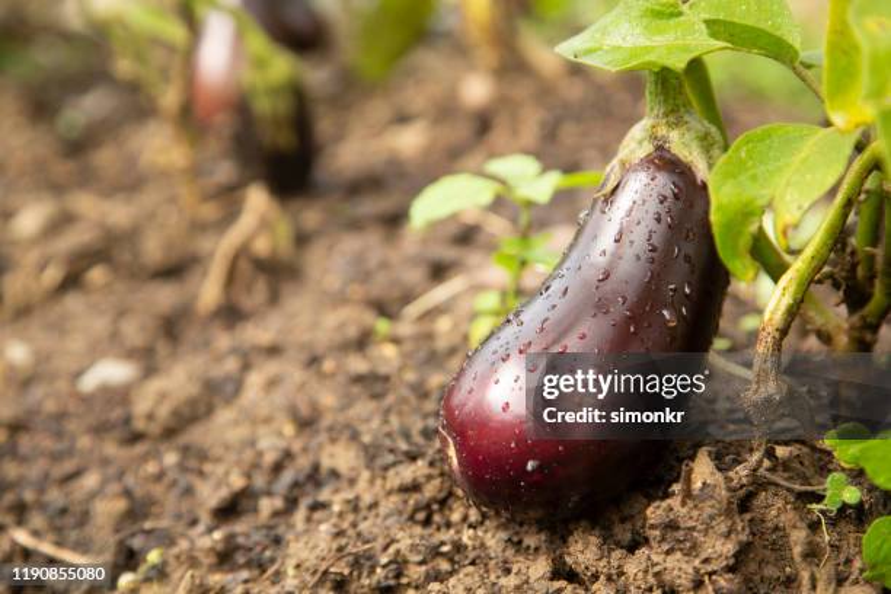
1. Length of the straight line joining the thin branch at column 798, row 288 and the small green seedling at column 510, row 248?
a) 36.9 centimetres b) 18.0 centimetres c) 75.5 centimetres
b
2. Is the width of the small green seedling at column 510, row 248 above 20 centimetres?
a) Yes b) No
b
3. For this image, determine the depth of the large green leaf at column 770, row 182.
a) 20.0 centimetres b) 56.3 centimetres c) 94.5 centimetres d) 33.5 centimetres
b
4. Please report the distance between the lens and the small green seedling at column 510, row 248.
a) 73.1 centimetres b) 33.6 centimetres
a
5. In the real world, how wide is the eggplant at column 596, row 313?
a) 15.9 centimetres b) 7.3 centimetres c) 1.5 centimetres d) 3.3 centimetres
b
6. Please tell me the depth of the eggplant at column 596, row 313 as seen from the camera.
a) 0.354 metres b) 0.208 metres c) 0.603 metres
c
